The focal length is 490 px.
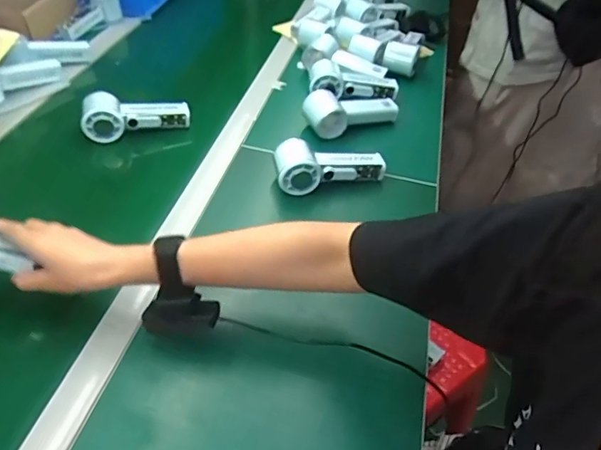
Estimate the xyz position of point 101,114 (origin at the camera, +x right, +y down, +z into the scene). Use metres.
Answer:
(-0.292, -0.162, 0.721)

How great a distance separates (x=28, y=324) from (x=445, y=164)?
1065 millimetres

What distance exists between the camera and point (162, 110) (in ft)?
2.539

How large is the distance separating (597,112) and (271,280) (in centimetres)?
108.9

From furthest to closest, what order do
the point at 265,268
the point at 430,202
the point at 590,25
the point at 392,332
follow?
the point at 590,25
the point at 430,202
the point at 392,332
the point at 265,268

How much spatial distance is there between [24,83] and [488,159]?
107.5 centimetres

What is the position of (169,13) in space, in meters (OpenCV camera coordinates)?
(-0.332, -0.536, 1.243)

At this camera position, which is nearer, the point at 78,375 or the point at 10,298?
the point at 78,375

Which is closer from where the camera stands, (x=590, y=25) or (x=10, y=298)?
(x=10, y=298)

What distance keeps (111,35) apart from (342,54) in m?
0.561

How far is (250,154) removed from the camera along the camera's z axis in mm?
755

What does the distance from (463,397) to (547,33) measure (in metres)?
0.744

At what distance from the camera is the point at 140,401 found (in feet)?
1.476

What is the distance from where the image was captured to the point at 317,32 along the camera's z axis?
0.988 m

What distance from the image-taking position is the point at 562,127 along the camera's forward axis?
1.178 meters

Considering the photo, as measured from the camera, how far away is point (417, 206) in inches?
28.35

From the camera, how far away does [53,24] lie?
0.964 metres

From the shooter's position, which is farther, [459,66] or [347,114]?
[459,66]

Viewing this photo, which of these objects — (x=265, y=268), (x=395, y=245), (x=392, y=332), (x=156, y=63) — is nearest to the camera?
(x=395, y=245)

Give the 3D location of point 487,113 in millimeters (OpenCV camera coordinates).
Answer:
(443, -265, 1164)

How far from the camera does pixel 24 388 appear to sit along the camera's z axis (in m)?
0.538

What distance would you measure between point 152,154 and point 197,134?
0.986m

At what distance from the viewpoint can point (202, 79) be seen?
1533 millimetres
